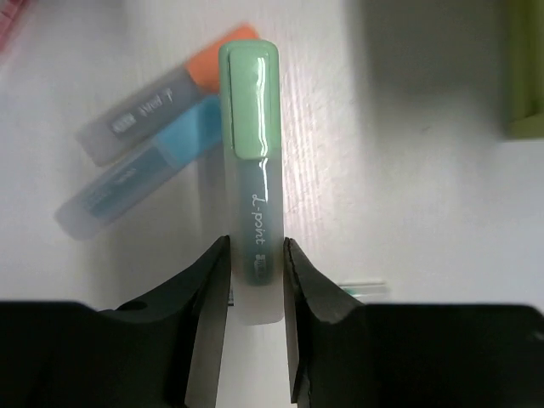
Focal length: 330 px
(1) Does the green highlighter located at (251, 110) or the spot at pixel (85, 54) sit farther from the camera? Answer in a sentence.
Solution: Depth comparison of the green highlighter located at (251, 110) and the spot at pixel (85, 54): the farther is the spot at pixel (85, 54).
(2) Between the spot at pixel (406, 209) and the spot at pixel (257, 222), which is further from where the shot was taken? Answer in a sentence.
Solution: Of the spot at pixel (257, 222) and the spot at pixel (406, 209), the more remote from the camera is the spot at pixel (406, 209).
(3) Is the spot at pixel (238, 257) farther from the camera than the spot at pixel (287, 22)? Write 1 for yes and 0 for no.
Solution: 0
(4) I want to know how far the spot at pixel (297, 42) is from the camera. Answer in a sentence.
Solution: The spot at pixel (297, 42) appears at a camera distance of 21.1 centimeters.
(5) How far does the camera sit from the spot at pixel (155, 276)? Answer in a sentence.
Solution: In this image, the depth of the spot at pixel (155, 276) is roughly 21.8 centimeters.
